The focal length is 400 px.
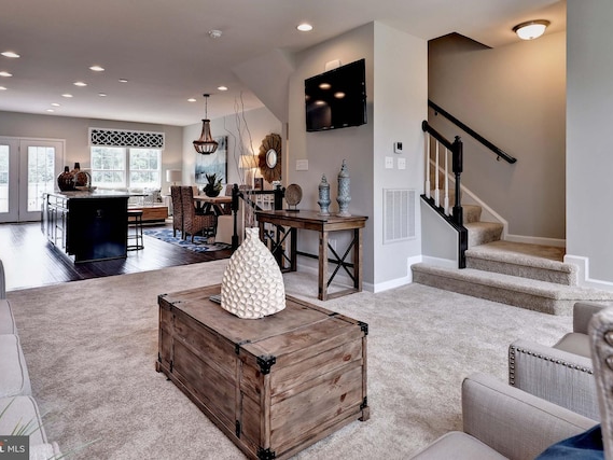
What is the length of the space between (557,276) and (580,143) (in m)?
1.19

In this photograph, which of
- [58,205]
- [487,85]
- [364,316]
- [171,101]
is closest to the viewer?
[364,316]

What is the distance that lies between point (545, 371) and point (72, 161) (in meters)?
11.8

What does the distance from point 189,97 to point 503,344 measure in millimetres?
7047

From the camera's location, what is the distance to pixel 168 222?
35.0 ft

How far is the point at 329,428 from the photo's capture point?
5.65 ft

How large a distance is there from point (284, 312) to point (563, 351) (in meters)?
1.15

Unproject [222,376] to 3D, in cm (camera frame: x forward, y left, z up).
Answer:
(173, 36, -63)

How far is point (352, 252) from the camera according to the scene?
4.43 meters

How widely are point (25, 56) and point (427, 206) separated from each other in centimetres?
551

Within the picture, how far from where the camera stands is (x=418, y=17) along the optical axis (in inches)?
155

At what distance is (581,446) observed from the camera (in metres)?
0.73

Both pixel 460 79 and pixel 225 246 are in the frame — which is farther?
pixel 225 246

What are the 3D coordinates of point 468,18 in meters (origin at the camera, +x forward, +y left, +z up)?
(4.03, -1.61, 2.10)

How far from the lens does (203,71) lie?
590 cm

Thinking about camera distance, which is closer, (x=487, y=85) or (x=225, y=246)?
(x=487, y=85)

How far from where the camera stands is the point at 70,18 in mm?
3986

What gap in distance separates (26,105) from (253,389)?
9.96 metres

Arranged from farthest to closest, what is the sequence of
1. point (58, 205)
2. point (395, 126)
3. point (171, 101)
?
point (171, 101) > point (58, 205) > point (395, 126)

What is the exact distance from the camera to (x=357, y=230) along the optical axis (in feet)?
13.7

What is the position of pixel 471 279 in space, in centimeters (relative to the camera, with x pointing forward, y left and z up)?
(404, -164, -49)

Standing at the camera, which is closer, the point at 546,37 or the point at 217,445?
the point at 217,445

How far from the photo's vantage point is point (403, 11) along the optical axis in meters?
3.77
